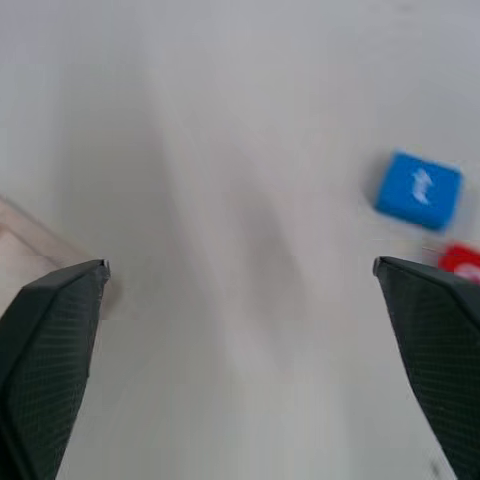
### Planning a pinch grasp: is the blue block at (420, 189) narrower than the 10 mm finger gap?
no

